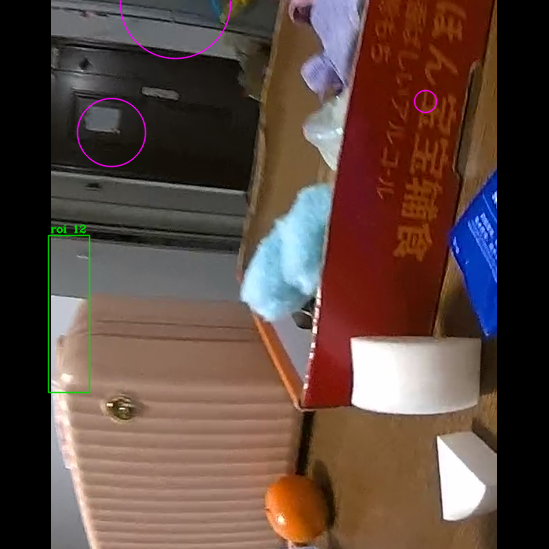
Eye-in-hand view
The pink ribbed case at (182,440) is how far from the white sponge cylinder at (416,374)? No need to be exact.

309 mm.

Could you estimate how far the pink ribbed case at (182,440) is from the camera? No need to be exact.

454 mm.

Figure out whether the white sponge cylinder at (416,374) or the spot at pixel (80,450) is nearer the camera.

The white sponge cylinder at (416,374).

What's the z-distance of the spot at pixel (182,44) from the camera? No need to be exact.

4216 mm.

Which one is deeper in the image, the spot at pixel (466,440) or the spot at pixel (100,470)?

The spot at pixel (100,470).

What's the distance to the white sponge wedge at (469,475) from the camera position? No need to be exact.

204 mm.

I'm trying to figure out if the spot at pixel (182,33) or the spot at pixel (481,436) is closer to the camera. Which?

The spot at pixel (481,436).

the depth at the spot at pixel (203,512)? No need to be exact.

493 mm.

